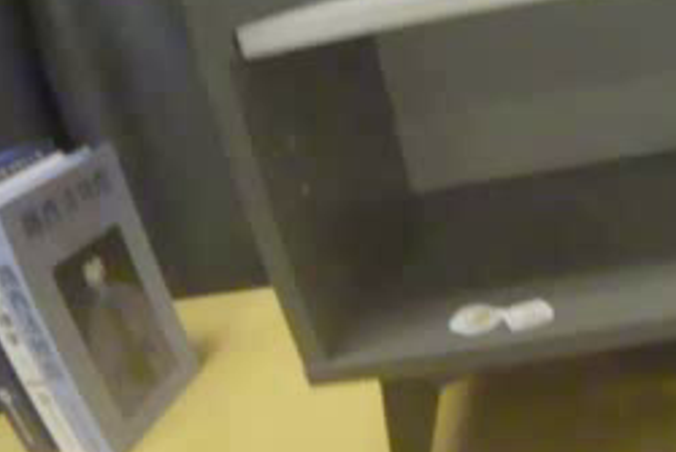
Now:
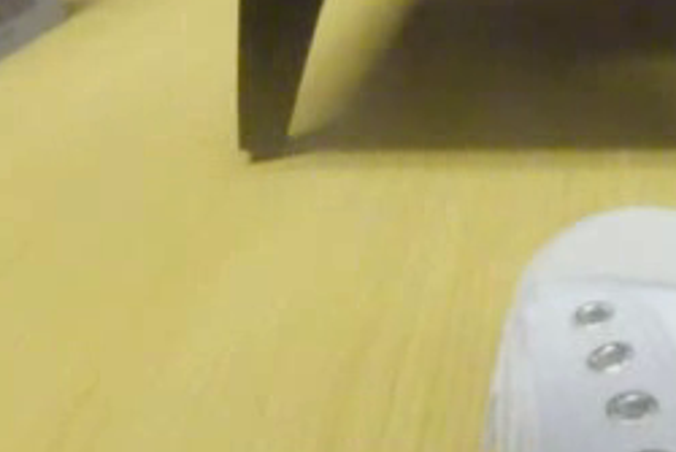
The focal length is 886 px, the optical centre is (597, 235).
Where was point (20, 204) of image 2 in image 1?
out of view
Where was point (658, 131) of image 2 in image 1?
[665, 450]
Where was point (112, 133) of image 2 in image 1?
out of view
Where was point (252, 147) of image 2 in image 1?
out of view
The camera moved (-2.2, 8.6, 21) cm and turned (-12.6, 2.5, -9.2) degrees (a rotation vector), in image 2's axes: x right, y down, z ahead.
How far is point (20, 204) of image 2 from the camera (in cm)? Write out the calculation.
Match in image 1: out of view, so can't triangulate
Depth ≈ 32.7 cm
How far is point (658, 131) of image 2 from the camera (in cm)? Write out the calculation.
Match in image 1: (665, 450)
Lens distortion: too large to triangulate
Depth ≈ 36.1 cm
